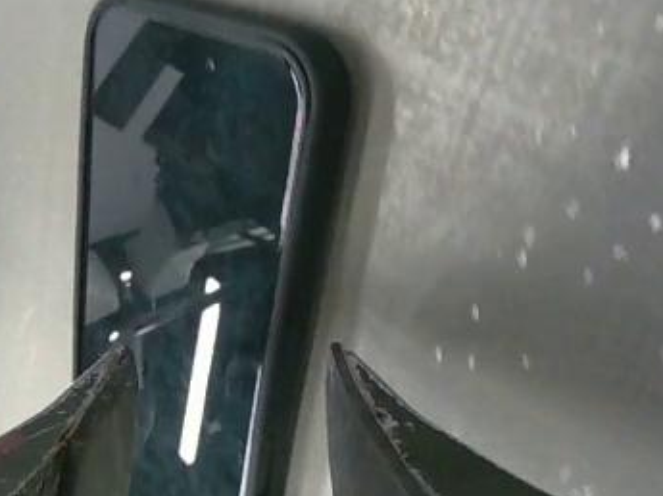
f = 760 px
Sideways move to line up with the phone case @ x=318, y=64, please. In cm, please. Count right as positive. 1.6
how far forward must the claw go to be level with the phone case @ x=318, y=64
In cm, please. 3.9
